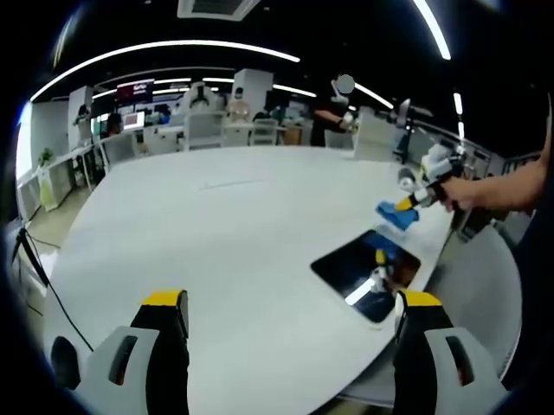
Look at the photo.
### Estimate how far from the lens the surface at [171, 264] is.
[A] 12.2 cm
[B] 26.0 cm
[B] 26.0 cm

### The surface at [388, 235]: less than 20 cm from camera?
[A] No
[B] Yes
[A] No

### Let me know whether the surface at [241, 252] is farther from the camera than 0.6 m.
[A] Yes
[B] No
[B] No

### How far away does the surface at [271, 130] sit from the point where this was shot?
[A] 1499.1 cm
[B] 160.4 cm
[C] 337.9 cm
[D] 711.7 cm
[C] 337.9 cm

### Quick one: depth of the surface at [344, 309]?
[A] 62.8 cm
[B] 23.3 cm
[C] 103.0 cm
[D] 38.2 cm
[B] 23.3 cm

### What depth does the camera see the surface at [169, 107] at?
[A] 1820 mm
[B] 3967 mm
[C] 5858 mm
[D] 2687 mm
[D] 2687 mm

